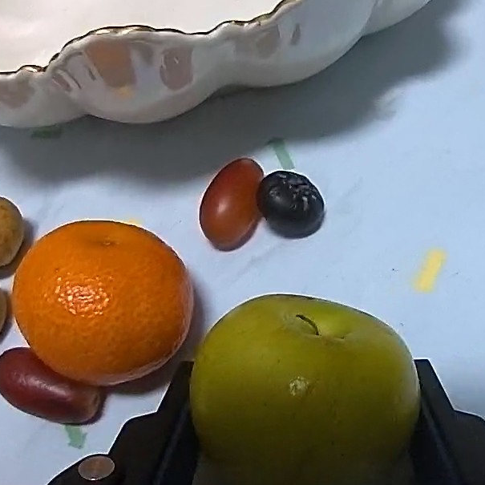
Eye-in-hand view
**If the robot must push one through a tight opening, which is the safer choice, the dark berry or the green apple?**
the dark berry

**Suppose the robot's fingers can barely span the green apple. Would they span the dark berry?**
yes

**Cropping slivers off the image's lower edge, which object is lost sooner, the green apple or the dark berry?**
the green apple

